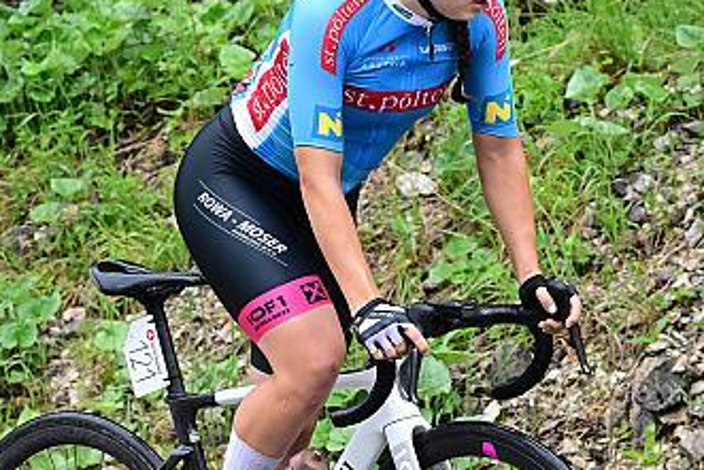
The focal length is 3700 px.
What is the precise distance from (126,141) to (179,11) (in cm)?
81

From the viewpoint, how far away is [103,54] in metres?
18.8

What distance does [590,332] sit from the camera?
14.3 meters

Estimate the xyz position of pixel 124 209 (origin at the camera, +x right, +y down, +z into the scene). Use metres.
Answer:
(-1.06, -0.12, 17.23)

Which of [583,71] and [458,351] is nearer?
[458,351]

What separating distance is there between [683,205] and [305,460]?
5856mm

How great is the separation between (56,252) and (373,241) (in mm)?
1994

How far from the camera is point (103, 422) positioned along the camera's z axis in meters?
9.67

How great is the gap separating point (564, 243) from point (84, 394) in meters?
2.13

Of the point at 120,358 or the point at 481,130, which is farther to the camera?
the point at 120,358

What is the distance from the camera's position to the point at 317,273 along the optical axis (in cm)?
912

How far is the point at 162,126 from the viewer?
18.6 metres

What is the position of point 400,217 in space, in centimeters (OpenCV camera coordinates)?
(21, -7, 1573)

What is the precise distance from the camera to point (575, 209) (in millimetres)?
15366

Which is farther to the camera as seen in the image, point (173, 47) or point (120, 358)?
point (173, 47)

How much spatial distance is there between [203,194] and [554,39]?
27.4 ft

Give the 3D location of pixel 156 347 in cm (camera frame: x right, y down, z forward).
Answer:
(-51, 29, 955)

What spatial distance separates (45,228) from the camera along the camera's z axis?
17553 millimetres

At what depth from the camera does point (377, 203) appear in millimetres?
16350

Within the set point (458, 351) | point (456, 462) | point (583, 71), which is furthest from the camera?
point (583, 71)

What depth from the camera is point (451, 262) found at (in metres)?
15.1

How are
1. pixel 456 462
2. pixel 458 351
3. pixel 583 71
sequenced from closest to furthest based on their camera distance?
pixel 456 462 → pixel 458 351 → pixel 583 71

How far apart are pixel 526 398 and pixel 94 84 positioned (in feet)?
17.4
